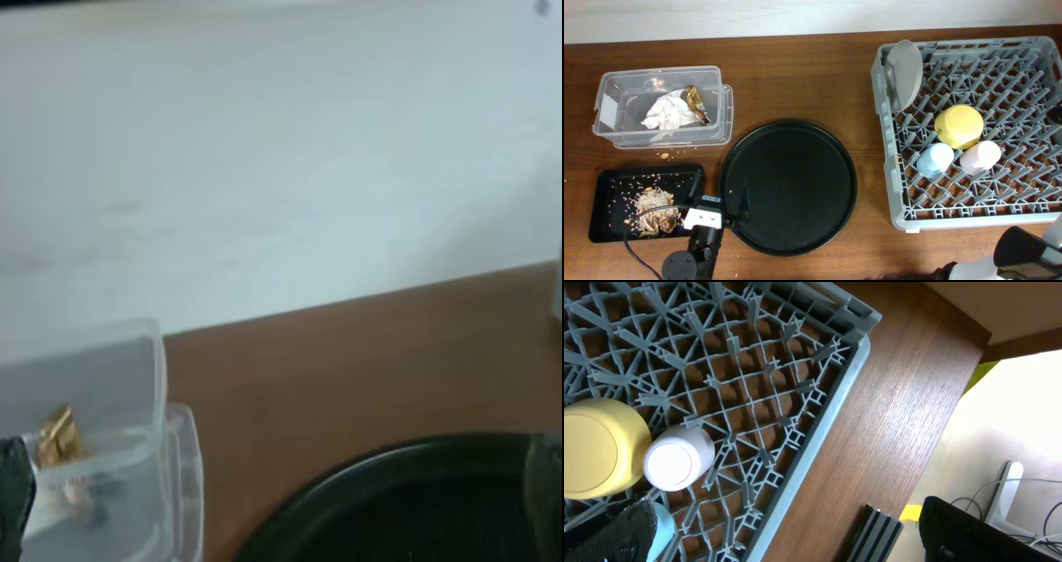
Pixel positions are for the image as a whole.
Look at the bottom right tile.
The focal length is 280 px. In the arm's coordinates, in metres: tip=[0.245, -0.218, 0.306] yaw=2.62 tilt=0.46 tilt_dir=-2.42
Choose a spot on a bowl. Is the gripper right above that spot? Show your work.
Bowl: pixel (588, 447)
Going straight down, the gripper lands at: (753, 434)
Offset right in the image ≈ -0.173 m
Offset up in the image ≈ -0.006 m
Image right, in the arm's axes = (cos(yaw), sin(yaw)) = (cos(2.62), sin(2.62)) = (-0.867, 0.498)
Image up, in the arm's axes = (-sin(yaw), cos(yaw)) = (-0.498, -0.867)
Move = offset right × image right + offset up × image up = -0.173 × (-0.867, 0.498) + (-0.006) × (-0.498, -0.867) = (0.153, -0.081) m
Target = tip + move = (0.245, -0.218) + (0.153, -0.081) = (0.398, -0.299) m
Length of the move = √(0.153² + (-0.081)²) = 0.173 m
Lined up (within 0.02 m)? 0.173 ≥ 0.02, so no
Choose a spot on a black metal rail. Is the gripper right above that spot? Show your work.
Black metal rail: pixel (882, 532)
Going straight down, the gripper lands at: (753, 434)
Offset right in the image ≈ 0.196 m
Offset up in the image ≈ -0.151 m
Image right, in the arm's axes = (cos(yaw), sin(yaw)) = (cos(2.62), sin(2.62)) = (-0.867, 0.498)
Image up, in the arm's axes = (-sin(yaw), cos(yaw)) = (-0.498, -0.867)
Move = offset right × image right + offset up × image up = 0.196 × (-0.867, 0.498) + (-0.151) × (-0.498, -0.867) = (-0.095, 0.229) m
Target = tip + move = (0.245, -0.218) + (-0.095, 0.229) = (0.150, 0.011) m
Length of the move = √((-0.095)² + 0.229²) = 0.248 m
Lined up (within 0.02 m)? 0.248 ≥ 0.02, so no
